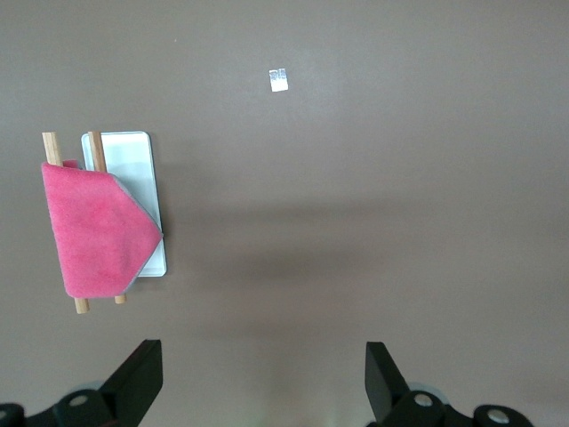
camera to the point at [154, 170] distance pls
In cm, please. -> 54.4 cm
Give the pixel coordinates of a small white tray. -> [134, 160]
